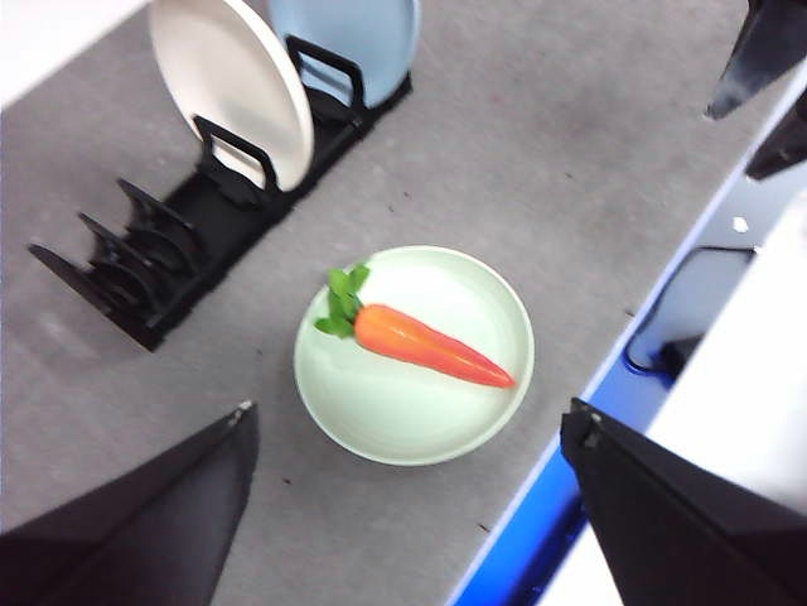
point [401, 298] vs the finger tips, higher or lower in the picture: higher
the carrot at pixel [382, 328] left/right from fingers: left by 1.0 inches
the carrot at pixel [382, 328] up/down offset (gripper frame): down by 4.5 inches
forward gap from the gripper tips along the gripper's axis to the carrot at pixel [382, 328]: 12.7 inches
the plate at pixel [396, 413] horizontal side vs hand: left
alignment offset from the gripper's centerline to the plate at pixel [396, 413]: left by 0.5 inches; down by 7.1 inches
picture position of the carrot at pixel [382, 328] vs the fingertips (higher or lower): higher
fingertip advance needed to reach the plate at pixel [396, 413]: 11.9 inches
